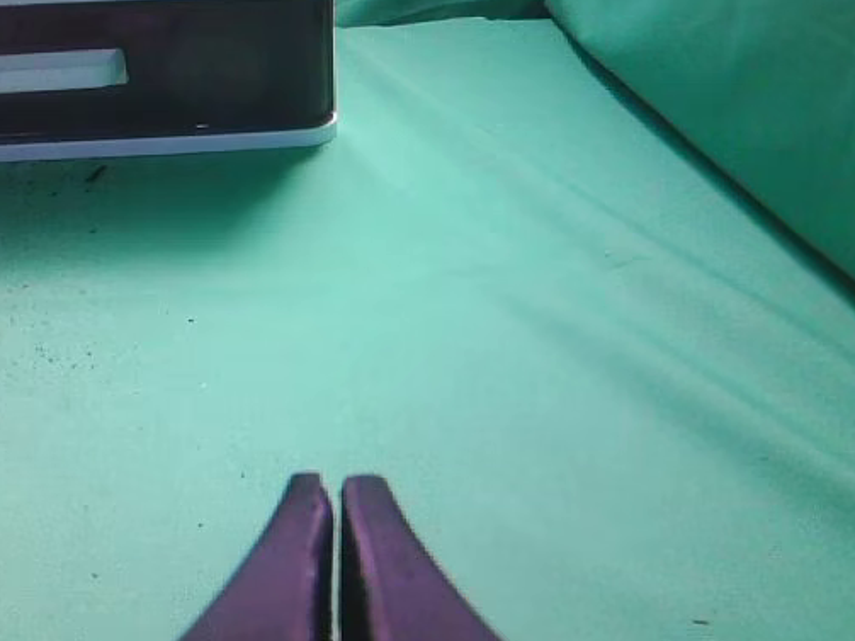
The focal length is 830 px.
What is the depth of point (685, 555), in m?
0.26
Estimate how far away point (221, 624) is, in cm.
7.7
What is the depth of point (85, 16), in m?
0.45
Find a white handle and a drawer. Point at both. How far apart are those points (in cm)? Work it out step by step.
White handle: pixel (70, 68), depth ≈ 43.2 cm
Drawer: pixel (206, 67), depth ≈ 46.2 cm
Difference in the image plane ≈ 6.6 cm
Depth difference = 46.2 - 43.2 = 3.0 cm
Distance = √(difference in the image plane² + depth difference²) = √(6.6² + 3.0²) = 7.2 cm
